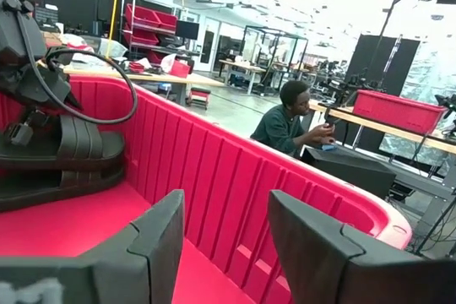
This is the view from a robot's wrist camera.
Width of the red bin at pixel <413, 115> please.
229 mm
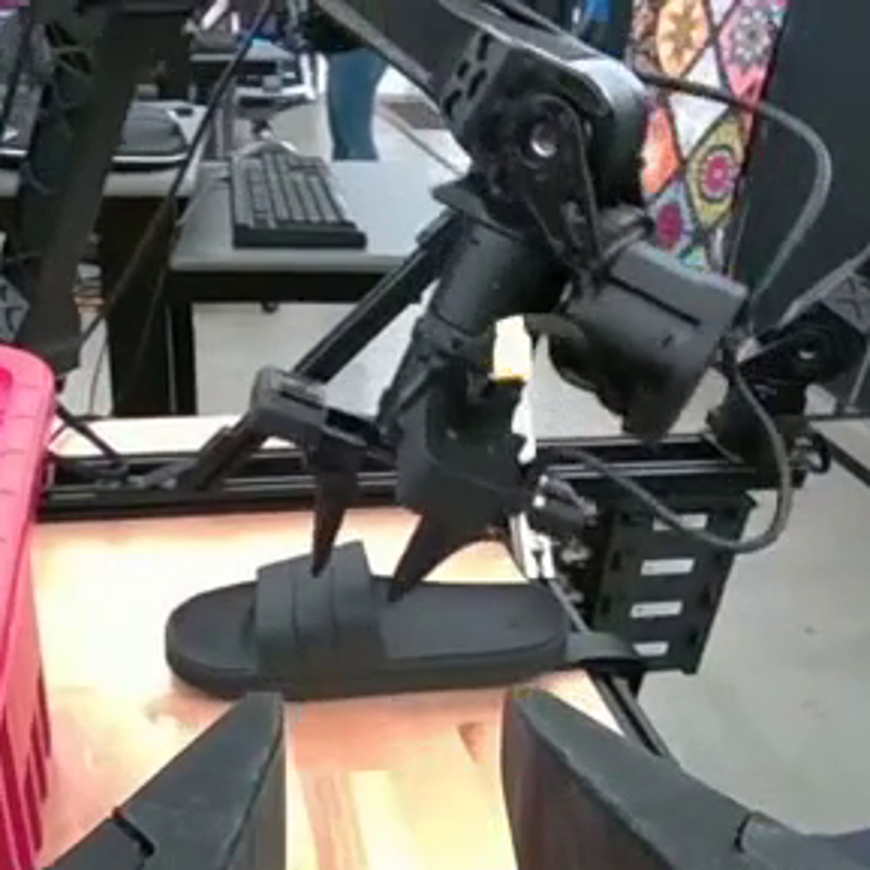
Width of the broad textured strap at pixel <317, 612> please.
69 mm
